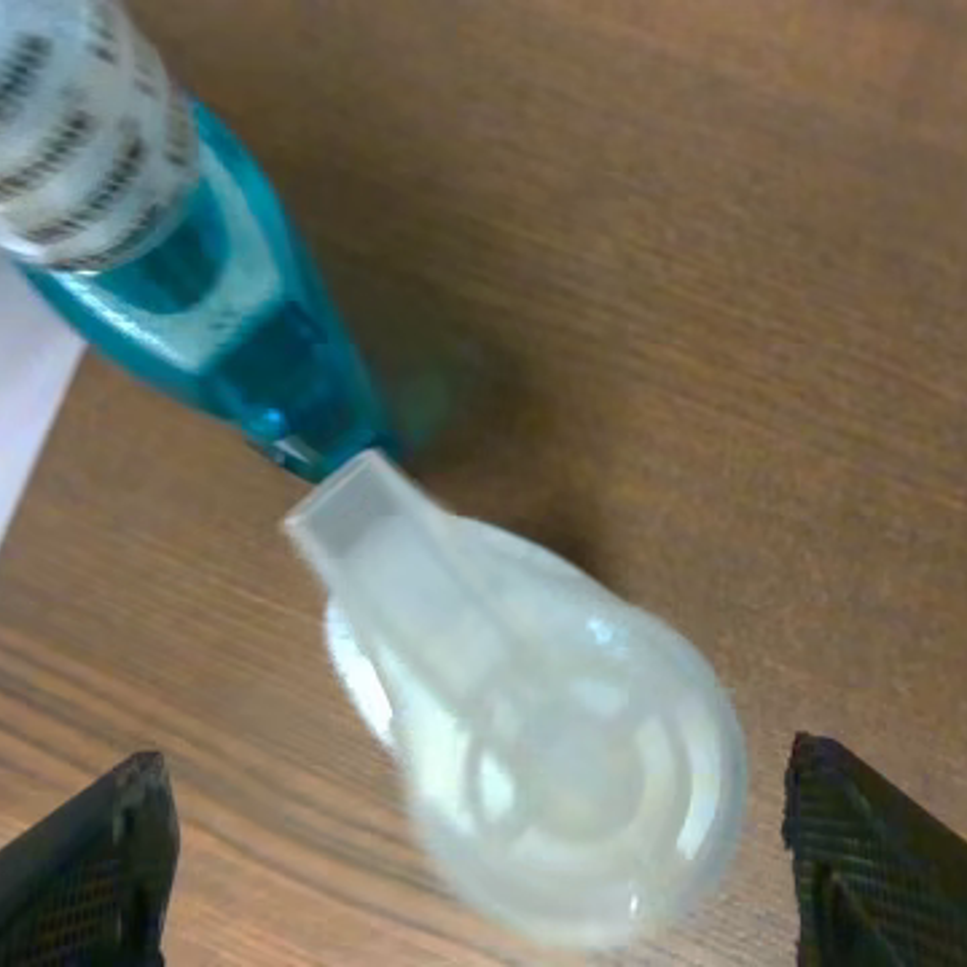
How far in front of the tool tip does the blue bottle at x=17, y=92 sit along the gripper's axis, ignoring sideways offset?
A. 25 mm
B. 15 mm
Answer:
A
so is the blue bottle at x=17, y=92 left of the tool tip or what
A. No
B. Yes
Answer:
B
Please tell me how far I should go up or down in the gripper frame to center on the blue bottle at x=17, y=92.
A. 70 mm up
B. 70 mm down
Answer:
A
